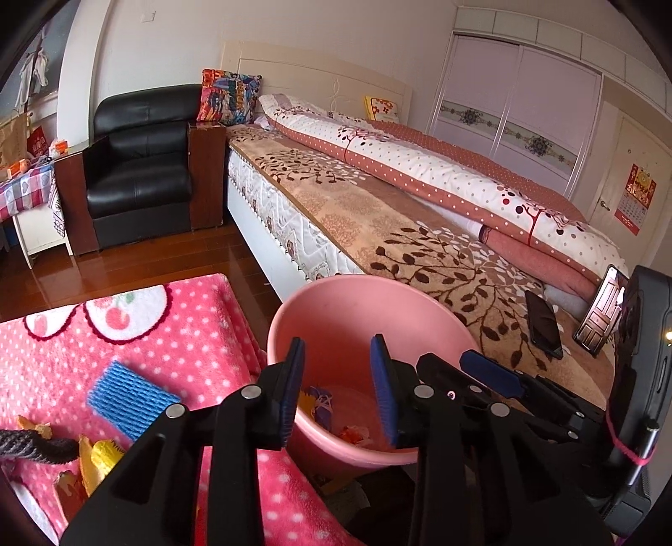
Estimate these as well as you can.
What's the distance from my viewpoint to point (489, 102)? Tell me briefly. Close to 73.2 inches.
How far from point (458, 224) is point (524, 388)? Answer in a sentence. I'd say 19.8 inches.
Is point (458, 224) out past 10 inches from the camera? (Y/N) Y
Please tell me the depth of point (287, 136) as seen from the camera. Tell me briefly. Around 42.9 inches.
Does the gap between the lens and point (232, 181) exceed 30 inches? (Y/N) Y
What depth would a depth sensor at the camera report for point (493, 103)? Tell me briefly. 71.7 inches.
How far do you reckon point (489, 102) is from point (493, 103)? Answer in a sentence. That's roughly 2.2 inches.
Is point (524, 388) or point (308, 216) the nearer one? Answer in a sentence. Point (524, 388) is closest.
